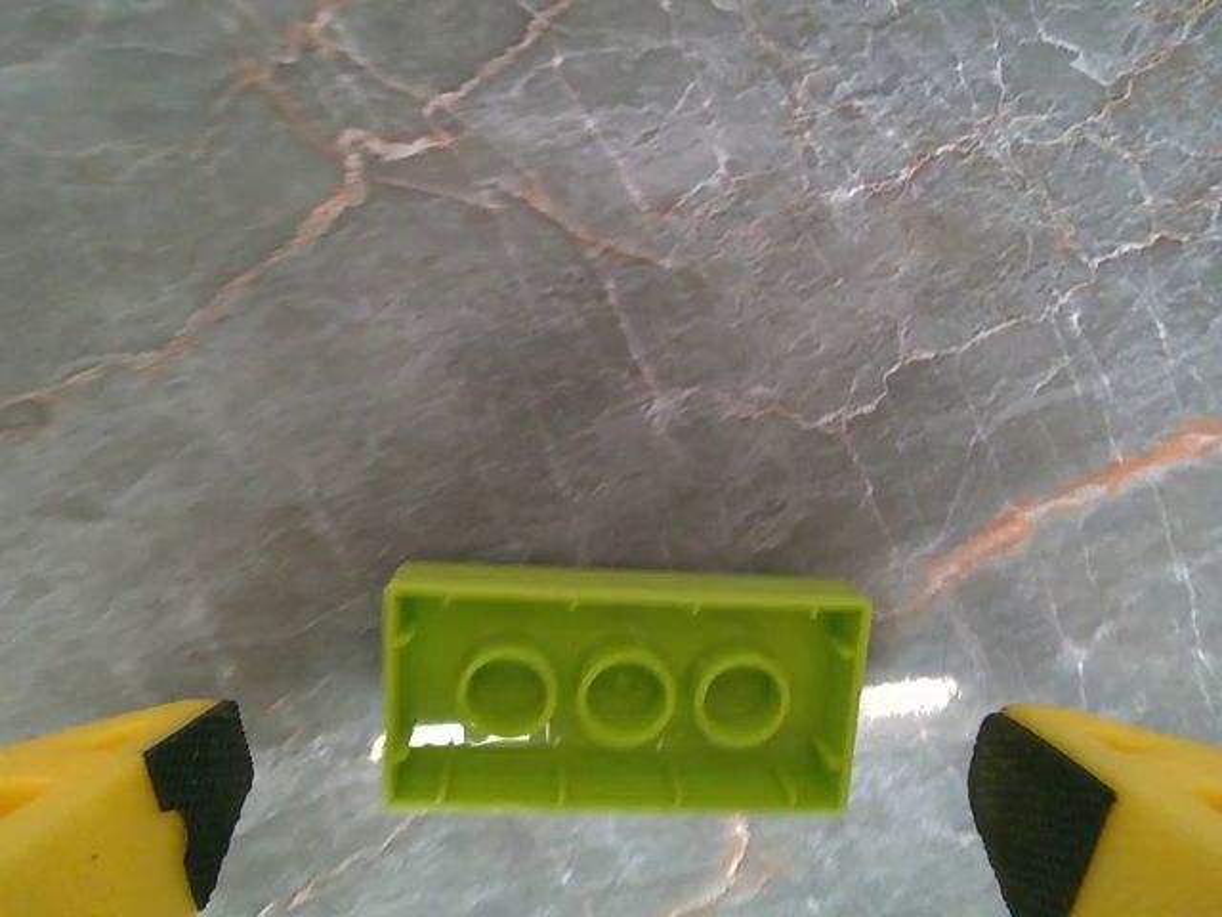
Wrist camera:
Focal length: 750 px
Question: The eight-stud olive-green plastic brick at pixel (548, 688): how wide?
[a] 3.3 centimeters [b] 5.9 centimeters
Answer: a

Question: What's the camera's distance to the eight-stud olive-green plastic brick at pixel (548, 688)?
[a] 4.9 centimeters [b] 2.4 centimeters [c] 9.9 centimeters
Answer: c

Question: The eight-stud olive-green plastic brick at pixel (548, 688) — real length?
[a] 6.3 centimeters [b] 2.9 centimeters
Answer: a

